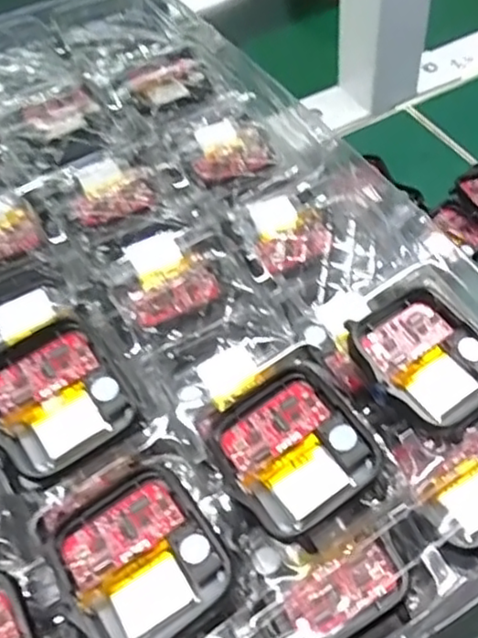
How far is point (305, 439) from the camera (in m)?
0.175
